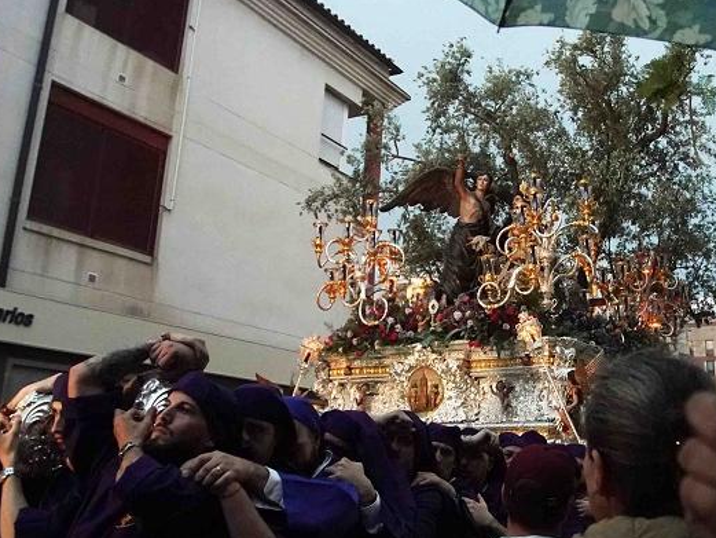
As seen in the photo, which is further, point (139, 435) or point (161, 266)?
point (161, 266)

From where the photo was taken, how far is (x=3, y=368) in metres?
12.7

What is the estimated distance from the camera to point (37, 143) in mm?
13461

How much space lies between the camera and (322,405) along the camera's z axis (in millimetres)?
11365

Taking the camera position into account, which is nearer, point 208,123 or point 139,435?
point 139,435

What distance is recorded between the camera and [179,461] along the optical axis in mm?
2985

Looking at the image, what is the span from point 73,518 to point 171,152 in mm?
12392

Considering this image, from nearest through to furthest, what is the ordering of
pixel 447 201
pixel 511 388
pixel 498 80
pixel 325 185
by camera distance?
pixel 511 388 → pixel 447 201 → pixel 498 80 → pixel 325 185

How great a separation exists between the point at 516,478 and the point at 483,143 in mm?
12860

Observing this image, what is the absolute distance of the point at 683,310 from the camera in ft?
43.0

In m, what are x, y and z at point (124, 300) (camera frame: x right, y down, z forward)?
(-3.74, 0.50, 14.39)

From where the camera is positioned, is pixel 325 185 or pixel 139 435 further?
pixel 325 185

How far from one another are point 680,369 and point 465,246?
32.2ft

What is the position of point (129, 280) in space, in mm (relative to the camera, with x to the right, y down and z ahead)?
(-3685, 162, 14502)

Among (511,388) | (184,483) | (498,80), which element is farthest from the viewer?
(498,80)

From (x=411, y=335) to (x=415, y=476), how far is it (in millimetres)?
6550

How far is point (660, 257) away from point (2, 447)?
12249 mm

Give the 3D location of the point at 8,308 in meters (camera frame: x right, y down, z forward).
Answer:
(-4.83, 0.54, 12.73)

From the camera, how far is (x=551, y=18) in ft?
7.11

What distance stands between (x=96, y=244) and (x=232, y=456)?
11839 mm

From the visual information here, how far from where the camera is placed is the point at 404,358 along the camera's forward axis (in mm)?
10686

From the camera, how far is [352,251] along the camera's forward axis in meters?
12.5

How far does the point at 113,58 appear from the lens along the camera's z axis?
14.6 metres
